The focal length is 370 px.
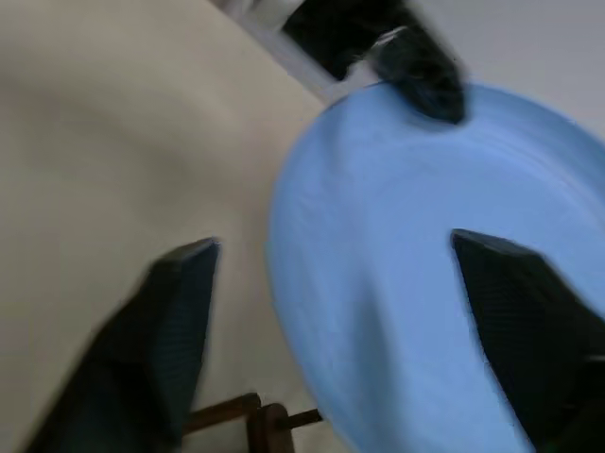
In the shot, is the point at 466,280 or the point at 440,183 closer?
the point at 466,280

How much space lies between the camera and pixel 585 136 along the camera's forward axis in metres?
0.18

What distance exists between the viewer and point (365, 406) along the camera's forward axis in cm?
11.4

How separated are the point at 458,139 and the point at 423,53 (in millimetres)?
48

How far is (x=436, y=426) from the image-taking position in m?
0.11

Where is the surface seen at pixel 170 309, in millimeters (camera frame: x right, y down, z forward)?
(-23, 15, 66)

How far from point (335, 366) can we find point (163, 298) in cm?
6.8

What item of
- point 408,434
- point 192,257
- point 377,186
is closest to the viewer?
point 192,257

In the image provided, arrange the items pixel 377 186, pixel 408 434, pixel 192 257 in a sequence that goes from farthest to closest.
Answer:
pixel 377 186
pixel 408 434
pixel 192 257

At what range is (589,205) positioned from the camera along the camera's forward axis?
17.9 centimetres

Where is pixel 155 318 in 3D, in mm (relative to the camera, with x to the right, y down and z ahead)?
(-25, 16, 64)

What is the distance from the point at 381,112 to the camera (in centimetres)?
17.8

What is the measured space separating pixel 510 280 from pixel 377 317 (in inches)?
2.34

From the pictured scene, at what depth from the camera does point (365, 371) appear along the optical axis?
4.80 inches

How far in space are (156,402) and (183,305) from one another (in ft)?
0.06

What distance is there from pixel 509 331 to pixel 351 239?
0.08 metres

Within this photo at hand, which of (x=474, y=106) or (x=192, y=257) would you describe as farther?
(x=474, y=106)

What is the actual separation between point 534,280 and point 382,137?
0.12 m

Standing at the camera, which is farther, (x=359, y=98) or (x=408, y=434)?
(x=359, y=98)

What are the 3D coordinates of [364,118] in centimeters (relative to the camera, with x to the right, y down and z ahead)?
(3.1, -5.0, 17.3)

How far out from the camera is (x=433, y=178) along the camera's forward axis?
0.18 metres

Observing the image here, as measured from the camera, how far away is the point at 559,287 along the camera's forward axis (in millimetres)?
69

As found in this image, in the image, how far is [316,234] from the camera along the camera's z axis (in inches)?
5.60
